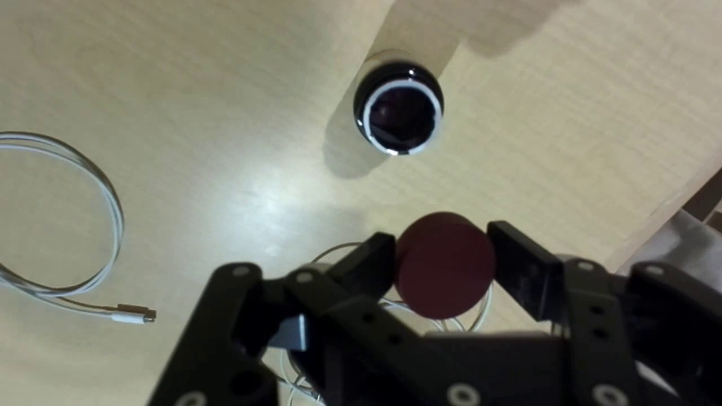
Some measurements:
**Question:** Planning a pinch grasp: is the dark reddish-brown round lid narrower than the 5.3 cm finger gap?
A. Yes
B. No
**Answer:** A

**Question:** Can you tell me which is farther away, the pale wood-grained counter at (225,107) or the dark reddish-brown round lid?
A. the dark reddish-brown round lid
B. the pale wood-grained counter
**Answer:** B

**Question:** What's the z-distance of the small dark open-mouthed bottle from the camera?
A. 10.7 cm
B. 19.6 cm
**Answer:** B

